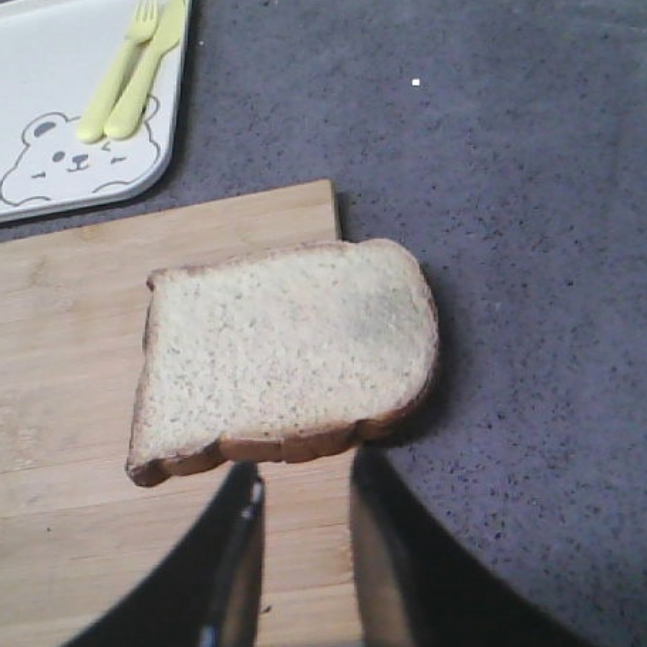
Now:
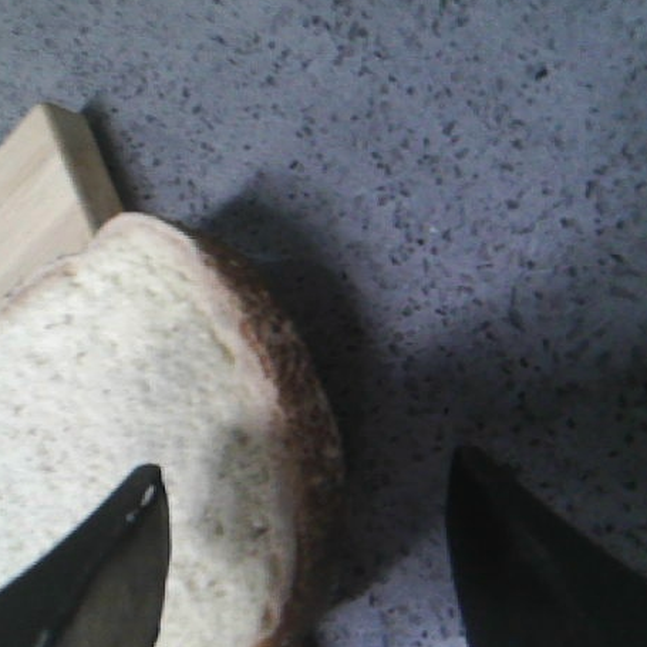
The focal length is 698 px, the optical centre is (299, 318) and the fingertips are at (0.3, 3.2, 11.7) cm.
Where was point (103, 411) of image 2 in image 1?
[339, 307]
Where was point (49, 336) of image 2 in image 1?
[319, 268]
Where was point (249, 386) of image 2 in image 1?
[424, 321]
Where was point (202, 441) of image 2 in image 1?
[391, 334]
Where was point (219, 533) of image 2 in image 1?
[385, 369]
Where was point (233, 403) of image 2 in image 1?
[412, 325]
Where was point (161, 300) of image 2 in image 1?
[390, 277]
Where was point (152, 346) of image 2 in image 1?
[378, 292]
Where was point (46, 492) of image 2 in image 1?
[289, 328]
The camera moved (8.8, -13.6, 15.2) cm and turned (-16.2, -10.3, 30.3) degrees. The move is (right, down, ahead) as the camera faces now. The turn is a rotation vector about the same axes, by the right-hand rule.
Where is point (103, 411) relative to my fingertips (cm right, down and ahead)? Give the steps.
Match in image 1: (339, 307)
Lens distortion: small
Without the rotation = (339, 307) rotated by (16.2, 10.3, -30.3) degrees = (402, 54)
Parallax in y = 54 - 411 = -357 px
Pixels from centre = 54 - 318 = -264 px
Depth = (focal length × move down - pixels from centre × move ahead) / parallax = (698 × (-13.6) - (-264) × 15.2) / (-357) = (-9492.8 - (-4012.8)) / (-357) = -5480 / (-357) = 15.4 cm
Right of the camera = (x - centre x) × depth / focal length = (103 - 299) × 15.4 / 698 = -4.3 cm
Down from the camera = (y - centre y) × depth / focal length = (411 - 318) × 15.4 / 698 = 2.1 cm
From the fingertips = (right, down, depth) - fingertips = (-4.3, 2.1, 15.4) - (0.3, 3.2, 11.7) = (-4.6, -1.1, 3.7) cm
Between the fingers? no
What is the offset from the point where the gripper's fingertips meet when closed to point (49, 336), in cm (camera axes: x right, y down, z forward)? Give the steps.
Match in image 1: (319, 268)
Lens distortion: small
Without the rotation = (319, 268) rotated by (16.2, 10.3, -30.3) degrees = (362, 28)
Parallax in x = 362 - 49 = 313 px
Pixels from centre = 362 - 299 = 63 px
Depth = (focal length × move right - pixels from centre × move ahead) / parallax = (698 × 8.8 - 63 × 15.2) / 313 = (6142.4 - 957.6) / 313 = 5184.8 / 313 = 16.6 cm
Right of the camera = (x - centre x) × depth / focal length = (49 - 299) × 16.6 / 698 = -5.9 cm
Down from the camera = (y - centre y) × depth / focal length = (336 - 318) × 16.6 / 698 = 0.4 cm
From the fingertips = (right, down, depth) - fingertips = (-5.9, 0.4, 16.6) - (0.3, 3.2, 11.7) = (-6.2, -2.8, 4.9) cm
Between the fingers? no
